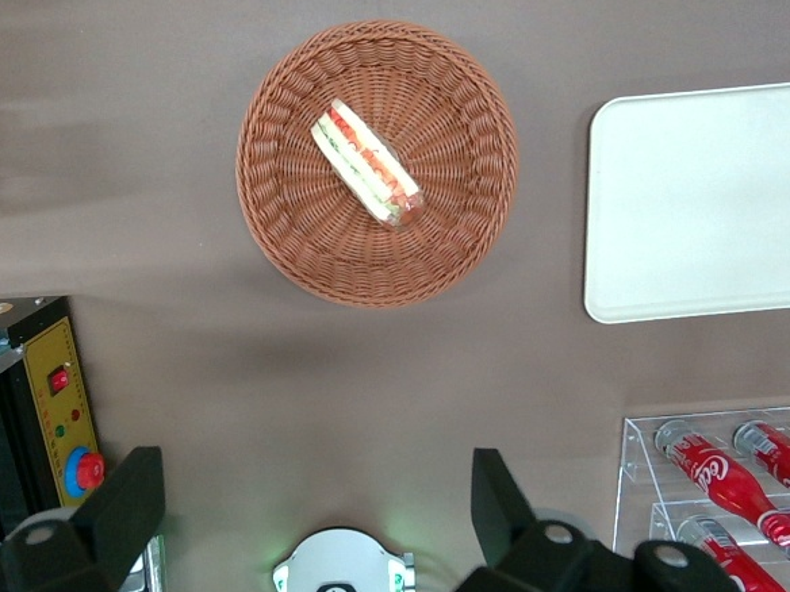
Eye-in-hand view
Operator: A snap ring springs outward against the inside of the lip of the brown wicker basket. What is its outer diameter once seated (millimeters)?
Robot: 274 mm
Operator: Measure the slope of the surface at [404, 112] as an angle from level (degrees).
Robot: 2°
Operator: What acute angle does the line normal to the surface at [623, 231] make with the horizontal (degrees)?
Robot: 90°
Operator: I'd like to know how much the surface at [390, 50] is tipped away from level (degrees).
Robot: 62°
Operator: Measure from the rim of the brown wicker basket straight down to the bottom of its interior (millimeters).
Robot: 46 mm
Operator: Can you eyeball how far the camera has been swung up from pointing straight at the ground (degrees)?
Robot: 18°
